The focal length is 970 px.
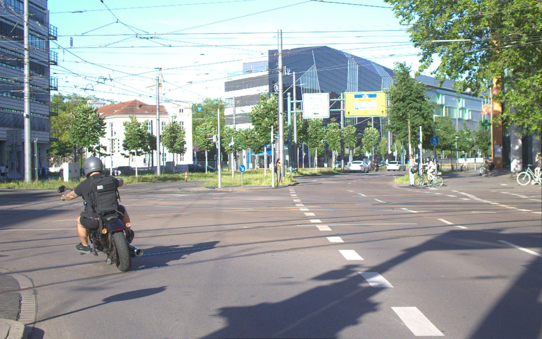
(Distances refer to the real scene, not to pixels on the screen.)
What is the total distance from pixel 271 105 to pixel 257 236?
52309 millimetres

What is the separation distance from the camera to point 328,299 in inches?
406

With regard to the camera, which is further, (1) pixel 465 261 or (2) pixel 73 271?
(1) pixel 465 261

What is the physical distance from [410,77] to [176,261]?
1938 inches

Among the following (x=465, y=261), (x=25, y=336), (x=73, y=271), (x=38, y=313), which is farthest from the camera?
(x=465, y=261)

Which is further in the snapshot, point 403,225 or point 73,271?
point 403,225

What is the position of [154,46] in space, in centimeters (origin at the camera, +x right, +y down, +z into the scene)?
(-390, -404, 3291)

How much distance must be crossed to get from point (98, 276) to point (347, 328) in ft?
16.6

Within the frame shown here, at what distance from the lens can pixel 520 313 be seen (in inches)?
373

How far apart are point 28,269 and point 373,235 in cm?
760

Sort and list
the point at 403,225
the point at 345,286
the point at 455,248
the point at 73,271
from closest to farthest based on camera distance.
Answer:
the point at 345,286 < the point at 73,271 < the point at 455,248 < the point at 403,225

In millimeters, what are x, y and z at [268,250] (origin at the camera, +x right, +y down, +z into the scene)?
(-21, 1387, 15949)

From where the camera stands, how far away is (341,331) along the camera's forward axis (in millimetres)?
8568

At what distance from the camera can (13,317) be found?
922 cm

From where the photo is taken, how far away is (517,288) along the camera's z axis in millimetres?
11326

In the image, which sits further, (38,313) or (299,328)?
(38,313)

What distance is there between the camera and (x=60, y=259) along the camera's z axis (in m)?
15.1

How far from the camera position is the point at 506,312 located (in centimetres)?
950

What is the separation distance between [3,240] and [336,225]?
726cm

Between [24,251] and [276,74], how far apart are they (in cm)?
3491

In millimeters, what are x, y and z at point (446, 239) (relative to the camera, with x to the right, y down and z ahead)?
(3261, 1338, 17823)

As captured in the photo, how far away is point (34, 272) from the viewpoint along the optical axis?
1342 centimetres

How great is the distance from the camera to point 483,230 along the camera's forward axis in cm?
1976
